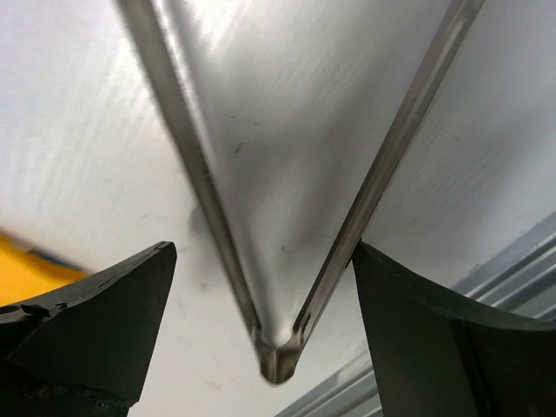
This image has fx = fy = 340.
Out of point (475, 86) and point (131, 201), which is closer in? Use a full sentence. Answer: Of point (475, 86) and point (131, 201), the camera is closer to point (475, 86).
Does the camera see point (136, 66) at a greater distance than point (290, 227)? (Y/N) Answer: N
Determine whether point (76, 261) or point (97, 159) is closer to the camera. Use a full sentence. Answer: When point (76, 261) and point (97, 159) are compared by distance to the camera, the closer is point (97, 159).
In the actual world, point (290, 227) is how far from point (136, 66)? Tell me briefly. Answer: Measured in 3D, the distance from point (290, 227) to point (136, 66) is 9.1cm.
